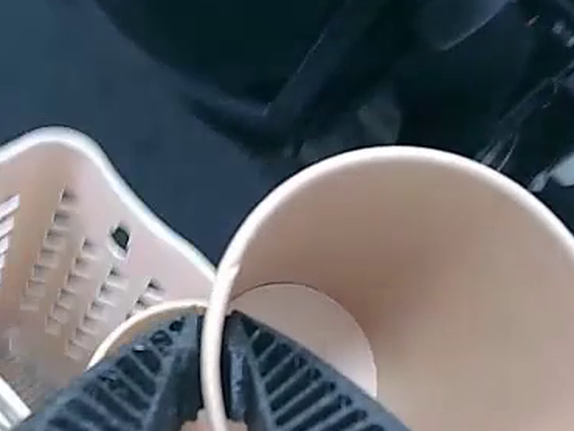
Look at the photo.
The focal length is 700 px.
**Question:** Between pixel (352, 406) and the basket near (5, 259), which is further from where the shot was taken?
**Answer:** The basket near (5, 259).

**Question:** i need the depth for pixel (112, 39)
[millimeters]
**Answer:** 450 mm.

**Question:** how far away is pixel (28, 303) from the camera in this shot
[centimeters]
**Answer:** 31.5 cm.

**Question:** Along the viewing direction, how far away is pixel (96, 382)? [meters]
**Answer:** 0.105 m.

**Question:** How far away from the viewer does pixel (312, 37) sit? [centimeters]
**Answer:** 66.6 cm.

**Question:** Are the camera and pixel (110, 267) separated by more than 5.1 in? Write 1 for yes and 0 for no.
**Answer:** 1

